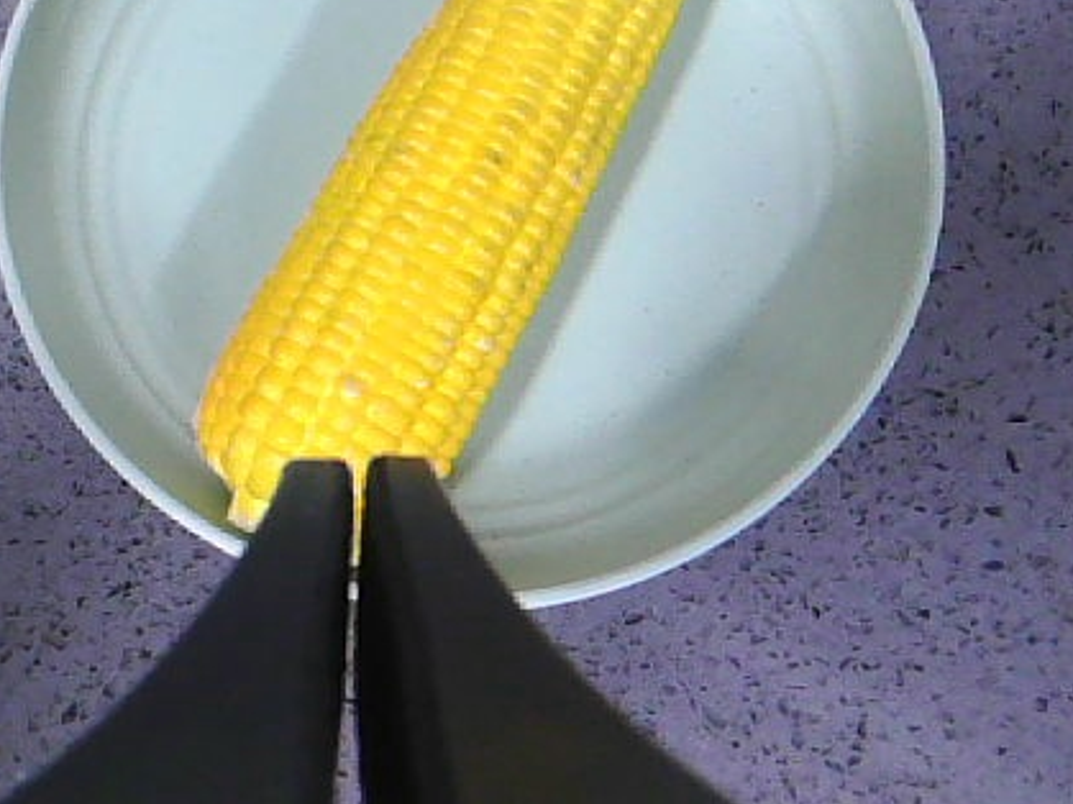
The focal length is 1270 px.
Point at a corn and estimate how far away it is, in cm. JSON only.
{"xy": [375, 339], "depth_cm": 22.2}
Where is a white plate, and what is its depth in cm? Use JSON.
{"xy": [216, 16], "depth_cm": 28.9}
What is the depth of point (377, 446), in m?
0.22
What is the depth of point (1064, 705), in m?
0.24
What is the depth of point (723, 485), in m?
0.24
